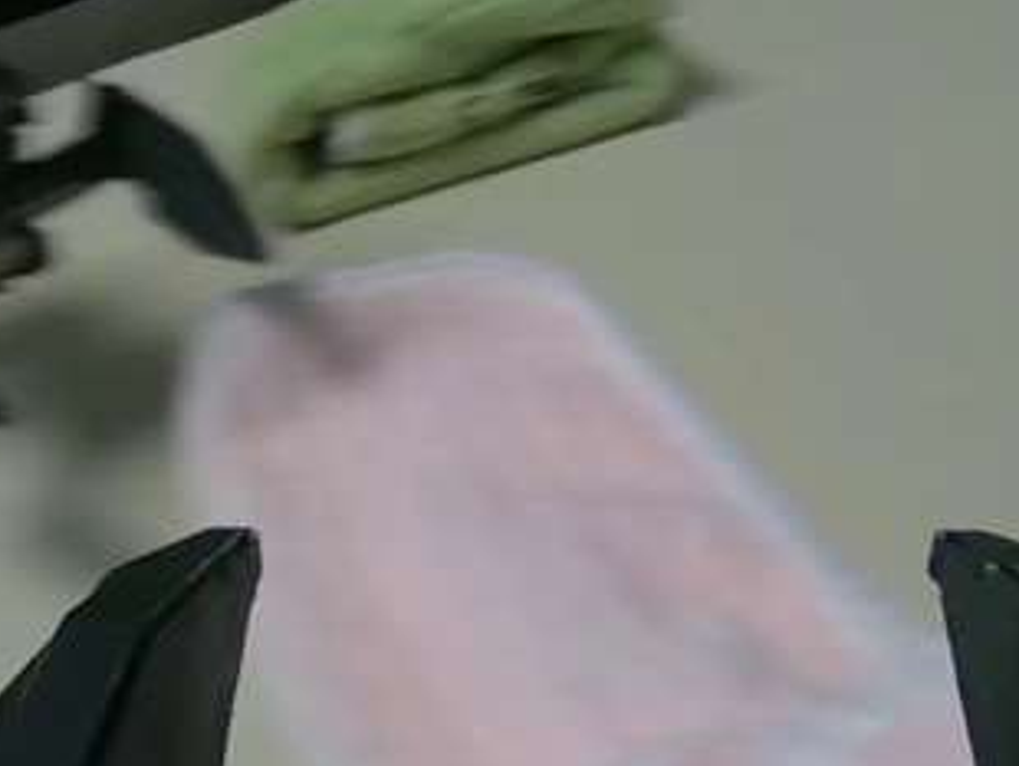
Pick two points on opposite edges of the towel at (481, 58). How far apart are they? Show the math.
Actual size: about 15.8 cm
Edges: (240, 133), (664, 3)
Apparent size = sqrt((664 - 240)^2 + (133 - 3)^2) = 443 px
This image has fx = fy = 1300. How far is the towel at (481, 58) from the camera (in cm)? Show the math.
Distance = focal length * actual size / apparent size = 1300 * 15.8 / 443 = 46.4 cm
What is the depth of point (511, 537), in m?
0.295
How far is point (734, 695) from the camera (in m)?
0.255
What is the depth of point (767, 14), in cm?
54.1
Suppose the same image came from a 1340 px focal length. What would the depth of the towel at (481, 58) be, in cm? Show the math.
Distance = focal length * actual size / apparent size = 1340 * 15.8 / 443 = 47.8 cm
